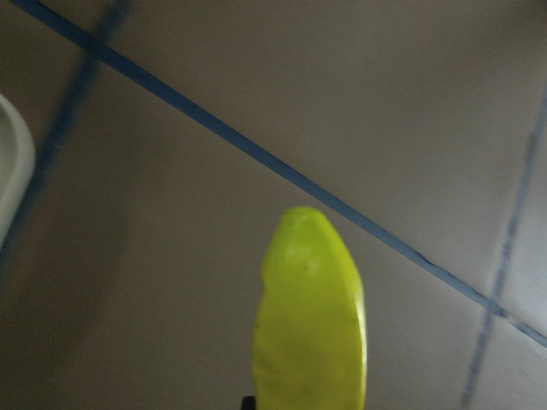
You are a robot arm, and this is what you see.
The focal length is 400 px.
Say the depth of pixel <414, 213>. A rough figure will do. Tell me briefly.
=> 0.40 m.
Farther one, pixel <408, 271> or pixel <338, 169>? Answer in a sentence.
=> Pixel <408, 271> is more distant.
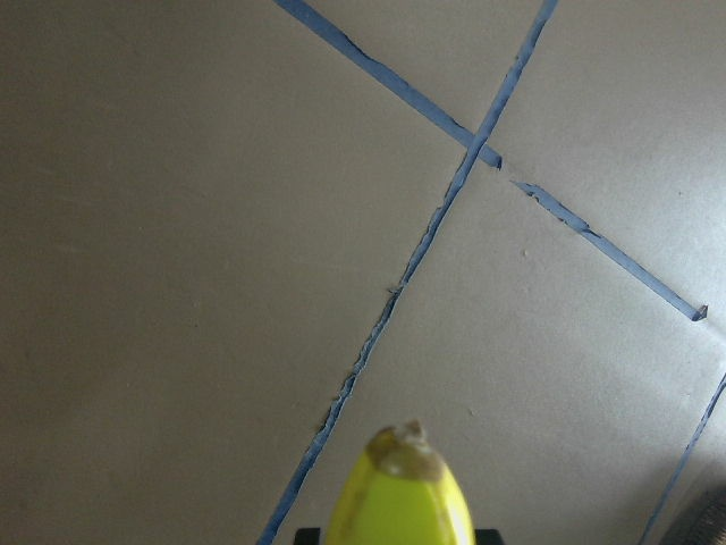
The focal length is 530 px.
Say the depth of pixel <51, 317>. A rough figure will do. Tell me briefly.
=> 0.27 m.
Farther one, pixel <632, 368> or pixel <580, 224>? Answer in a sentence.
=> Pixel <632, 368> is more distant.
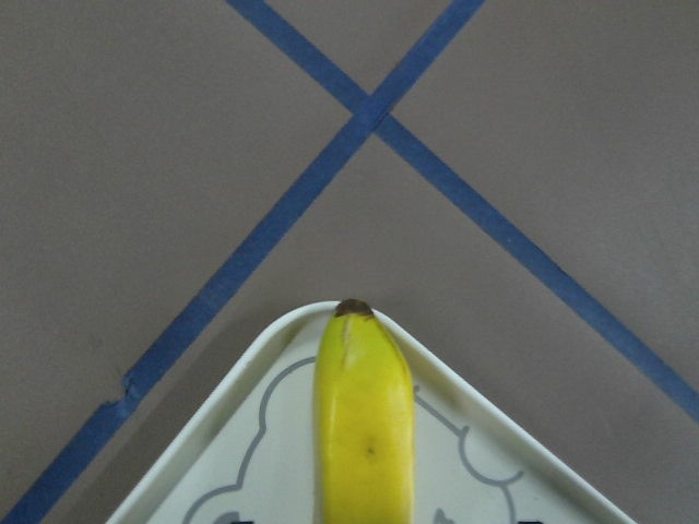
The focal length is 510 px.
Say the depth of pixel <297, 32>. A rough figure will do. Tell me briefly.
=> 0.19 m.
